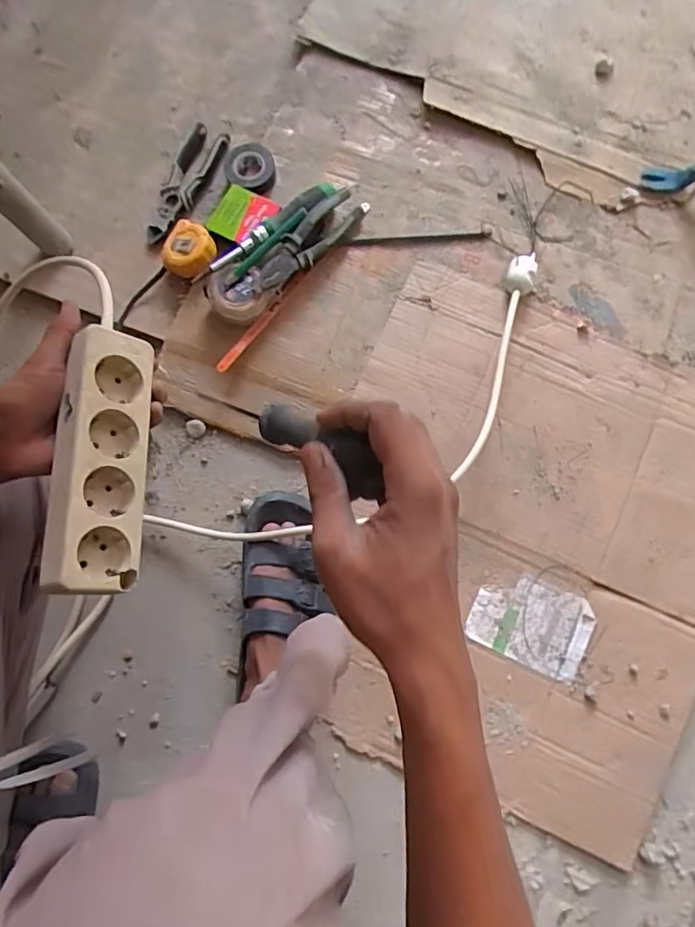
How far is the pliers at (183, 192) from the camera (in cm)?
74.1
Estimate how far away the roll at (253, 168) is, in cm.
74.3
